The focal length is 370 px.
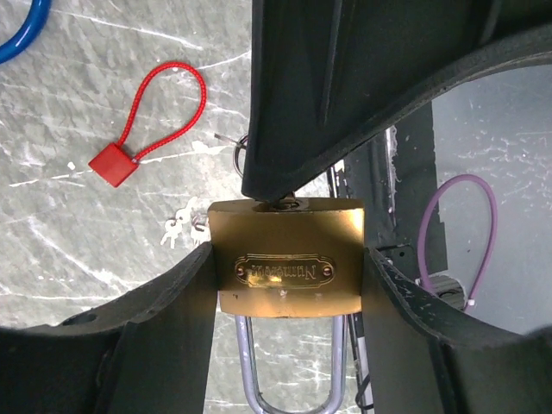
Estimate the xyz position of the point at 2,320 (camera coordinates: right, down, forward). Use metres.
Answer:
(-0.294, 0.123, 0.427)

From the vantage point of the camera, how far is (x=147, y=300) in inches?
3.53

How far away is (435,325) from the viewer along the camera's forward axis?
70 millimetres

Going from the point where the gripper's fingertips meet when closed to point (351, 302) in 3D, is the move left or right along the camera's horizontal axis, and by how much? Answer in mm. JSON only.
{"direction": "right", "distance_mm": 21}

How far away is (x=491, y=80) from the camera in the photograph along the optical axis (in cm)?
39.7

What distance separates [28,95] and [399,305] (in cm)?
40.8

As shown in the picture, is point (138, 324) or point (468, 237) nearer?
point (138, 324)

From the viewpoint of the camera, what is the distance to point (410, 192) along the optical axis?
422mm

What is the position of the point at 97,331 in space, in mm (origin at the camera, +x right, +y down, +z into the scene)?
(-29, 20, 63)

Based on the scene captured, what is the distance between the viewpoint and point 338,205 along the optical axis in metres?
0.13

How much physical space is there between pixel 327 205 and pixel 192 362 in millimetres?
67

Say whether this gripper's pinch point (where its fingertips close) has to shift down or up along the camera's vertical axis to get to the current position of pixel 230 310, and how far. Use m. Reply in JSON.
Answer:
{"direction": "down", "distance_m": 0.022}

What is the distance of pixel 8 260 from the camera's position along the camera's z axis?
0.41 m

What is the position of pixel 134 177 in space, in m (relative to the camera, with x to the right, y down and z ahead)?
(-0.145, -0.031, 0.398)

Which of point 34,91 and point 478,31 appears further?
point 34,91

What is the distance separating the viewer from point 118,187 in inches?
15.72

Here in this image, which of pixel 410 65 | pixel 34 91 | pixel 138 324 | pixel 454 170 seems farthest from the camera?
pixel 454 170

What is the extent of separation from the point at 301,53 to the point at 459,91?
358 mm

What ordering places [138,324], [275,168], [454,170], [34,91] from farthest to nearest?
[454,170] > [34,91] > [275,168] > [138,324]

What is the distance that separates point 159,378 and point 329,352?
17.05 inches

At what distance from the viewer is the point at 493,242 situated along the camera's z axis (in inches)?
17.70

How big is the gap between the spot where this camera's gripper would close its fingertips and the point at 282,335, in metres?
0.34

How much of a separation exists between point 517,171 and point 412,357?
453 millimetres

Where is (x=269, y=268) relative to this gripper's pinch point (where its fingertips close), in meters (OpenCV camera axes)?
(-0.010, 0.004, -0.012)

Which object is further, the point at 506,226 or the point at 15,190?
the point at 506,226

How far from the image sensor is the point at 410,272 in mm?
444

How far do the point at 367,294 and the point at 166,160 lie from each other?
31.8 centimetres
